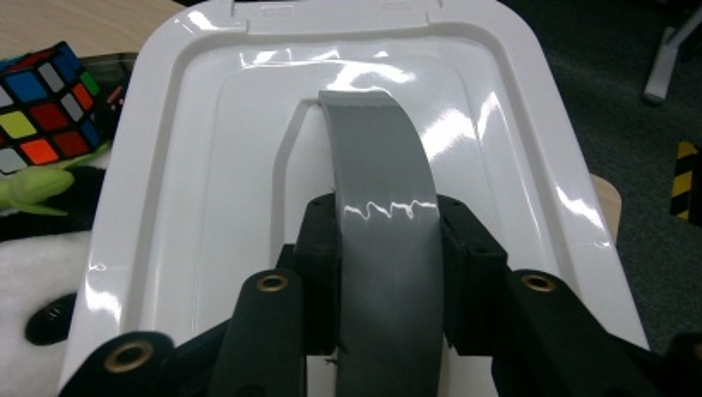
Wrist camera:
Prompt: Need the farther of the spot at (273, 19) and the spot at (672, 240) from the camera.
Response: The spot at (672, 240).

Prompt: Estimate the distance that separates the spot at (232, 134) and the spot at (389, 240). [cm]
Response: Approx. 11.4 centimetres.

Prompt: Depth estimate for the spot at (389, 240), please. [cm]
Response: Approx. 7.9 centimetres.

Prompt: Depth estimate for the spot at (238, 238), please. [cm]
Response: Approx. 14.2 centimetres.

